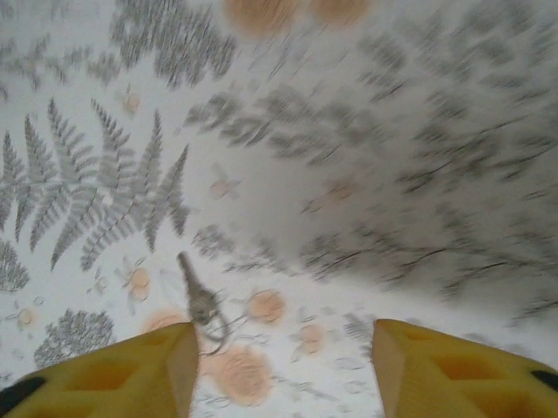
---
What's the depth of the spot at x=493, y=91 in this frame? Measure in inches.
about 6.1 in

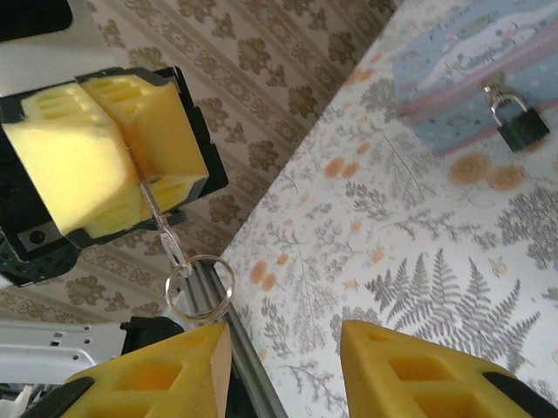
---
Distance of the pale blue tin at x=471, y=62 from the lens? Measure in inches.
about 12.5 in

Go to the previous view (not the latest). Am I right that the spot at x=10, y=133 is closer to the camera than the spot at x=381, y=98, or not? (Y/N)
N

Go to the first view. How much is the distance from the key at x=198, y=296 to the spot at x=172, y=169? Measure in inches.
about 2.8 in

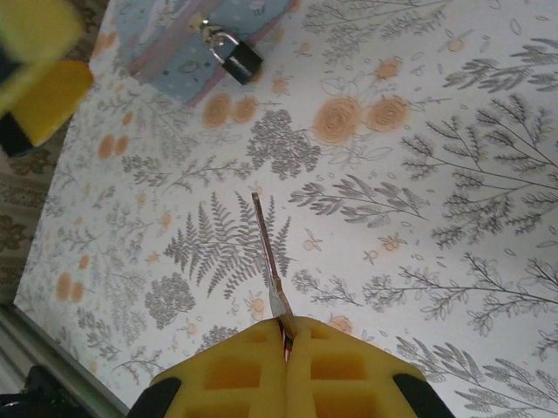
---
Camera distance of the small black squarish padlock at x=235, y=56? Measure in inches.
about 12.9 in

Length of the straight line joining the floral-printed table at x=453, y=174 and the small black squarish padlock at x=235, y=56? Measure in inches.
about 9.0 in

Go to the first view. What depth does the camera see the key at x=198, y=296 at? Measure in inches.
about 7.1 in

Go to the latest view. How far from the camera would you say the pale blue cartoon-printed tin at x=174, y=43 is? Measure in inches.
about 12.5 in

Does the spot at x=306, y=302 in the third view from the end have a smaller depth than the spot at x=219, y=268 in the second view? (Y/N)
Y

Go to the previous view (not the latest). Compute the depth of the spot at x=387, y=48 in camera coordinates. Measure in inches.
about 23.8 in

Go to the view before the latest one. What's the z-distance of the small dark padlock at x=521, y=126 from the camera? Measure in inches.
about 11.9 in

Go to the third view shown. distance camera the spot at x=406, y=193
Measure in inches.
about 9.3 in

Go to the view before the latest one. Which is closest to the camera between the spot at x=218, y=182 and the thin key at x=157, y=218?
the thin key at x=157, y=218

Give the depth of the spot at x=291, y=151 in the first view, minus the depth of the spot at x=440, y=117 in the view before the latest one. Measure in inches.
-6.6 in

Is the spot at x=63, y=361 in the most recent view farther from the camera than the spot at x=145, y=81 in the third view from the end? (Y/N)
Y

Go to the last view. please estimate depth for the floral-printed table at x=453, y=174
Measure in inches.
about 8.7 in

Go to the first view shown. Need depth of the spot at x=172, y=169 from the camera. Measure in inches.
about 7.4 in

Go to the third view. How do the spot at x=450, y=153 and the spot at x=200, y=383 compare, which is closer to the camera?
the spot at x=200, y=383

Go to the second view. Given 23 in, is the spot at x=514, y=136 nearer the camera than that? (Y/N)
Y

